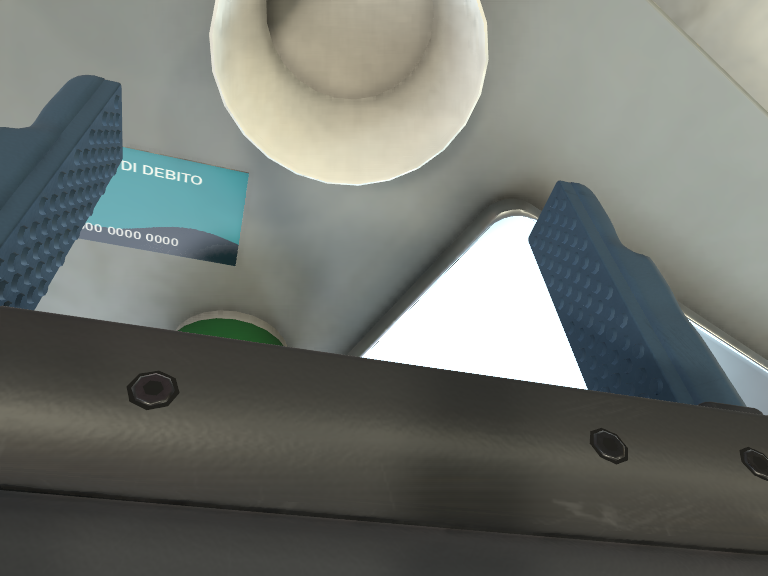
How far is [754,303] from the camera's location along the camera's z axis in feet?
1.085

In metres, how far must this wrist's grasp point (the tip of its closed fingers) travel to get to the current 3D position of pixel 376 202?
0.127

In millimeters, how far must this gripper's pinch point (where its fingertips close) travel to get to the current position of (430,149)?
65

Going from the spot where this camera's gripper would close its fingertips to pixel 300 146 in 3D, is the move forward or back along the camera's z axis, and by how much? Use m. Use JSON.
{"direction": "forward", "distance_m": 0.065}

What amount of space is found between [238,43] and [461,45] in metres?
0.074

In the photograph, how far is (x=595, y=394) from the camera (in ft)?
0.245

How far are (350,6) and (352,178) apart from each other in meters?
0.064

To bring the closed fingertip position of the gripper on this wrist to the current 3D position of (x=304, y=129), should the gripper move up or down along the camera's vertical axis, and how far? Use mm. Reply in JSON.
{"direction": "up", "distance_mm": 29}

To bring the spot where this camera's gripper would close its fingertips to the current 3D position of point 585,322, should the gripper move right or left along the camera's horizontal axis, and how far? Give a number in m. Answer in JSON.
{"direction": "right", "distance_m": 0.053}

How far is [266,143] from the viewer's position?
7.99 inches

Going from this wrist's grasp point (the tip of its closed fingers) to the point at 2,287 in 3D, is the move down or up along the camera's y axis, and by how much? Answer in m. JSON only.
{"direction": "down", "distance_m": 0.030}

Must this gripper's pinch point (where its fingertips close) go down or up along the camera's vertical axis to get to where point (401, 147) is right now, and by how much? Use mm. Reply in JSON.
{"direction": "up", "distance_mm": 21}

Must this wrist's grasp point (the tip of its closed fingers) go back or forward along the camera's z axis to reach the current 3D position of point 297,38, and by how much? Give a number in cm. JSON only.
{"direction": "forward", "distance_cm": 7.4}

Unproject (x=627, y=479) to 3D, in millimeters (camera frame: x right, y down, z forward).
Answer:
(27, 21, 65)

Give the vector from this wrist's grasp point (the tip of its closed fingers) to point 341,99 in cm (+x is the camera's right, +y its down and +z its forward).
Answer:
(-0.8, -4.6, 9.0)

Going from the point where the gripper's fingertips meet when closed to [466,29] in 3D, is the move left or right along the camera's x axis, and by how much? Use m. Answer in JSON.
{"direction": "right", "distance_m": 0.036}

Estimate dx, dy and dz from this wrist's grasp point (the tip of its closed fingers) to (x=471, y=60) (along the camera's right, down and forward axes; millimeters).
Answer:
(38, -44, 43)

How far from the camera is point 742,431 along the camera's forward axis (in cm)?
7.7

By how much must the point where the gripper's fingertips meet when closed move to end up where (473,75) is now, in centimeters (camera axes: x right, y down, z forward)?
(3.8, -3.9, 4.3)

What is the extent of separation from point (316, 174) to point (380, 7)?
6.8 centimetres
